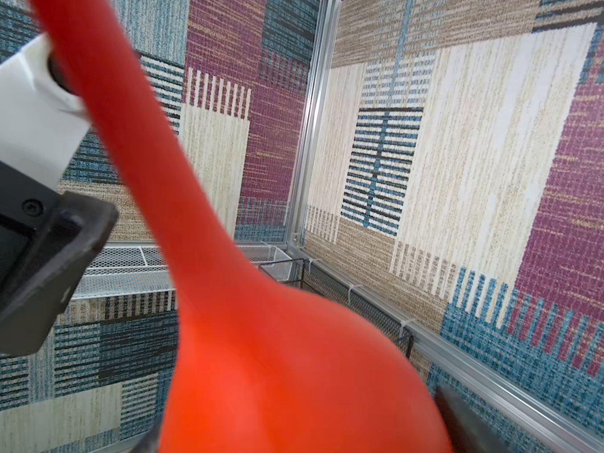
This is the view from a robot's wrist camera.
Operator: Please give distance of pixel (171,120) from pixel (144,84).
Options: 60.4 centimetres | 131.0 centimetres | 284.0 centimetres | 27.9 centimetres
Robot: 60.4 centimetres
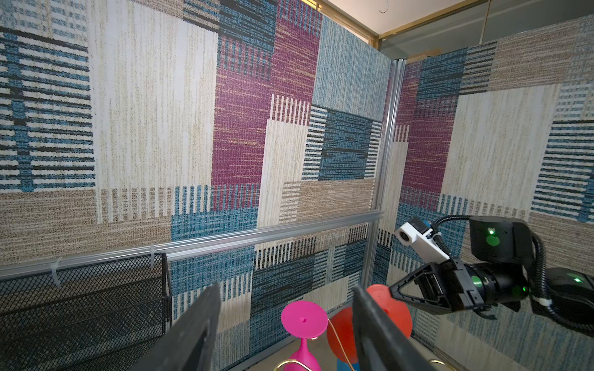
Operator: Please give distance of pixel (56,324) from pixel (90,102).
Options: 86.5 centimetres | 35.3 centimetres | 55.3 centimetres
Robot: 35.3 centimetres
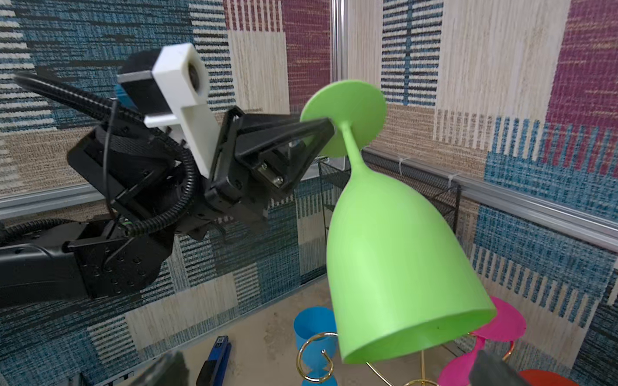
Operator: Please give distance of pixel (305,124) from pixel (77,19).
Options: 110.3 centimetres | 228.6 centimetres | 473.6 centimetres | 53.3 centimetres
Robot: 53.3 centimetres
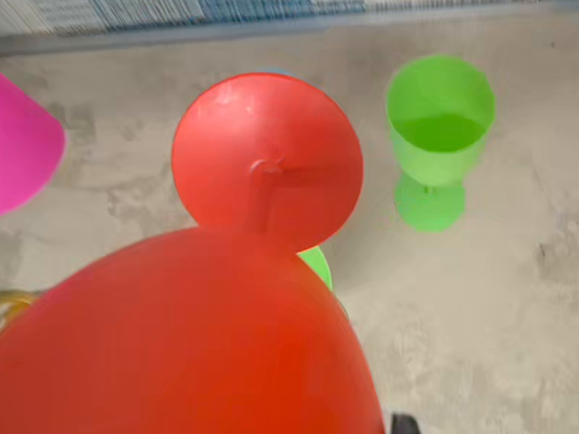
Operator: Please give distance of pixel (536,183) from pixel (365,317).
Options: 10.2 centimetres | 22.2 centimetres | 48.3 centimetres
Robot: 22.2 centimetres
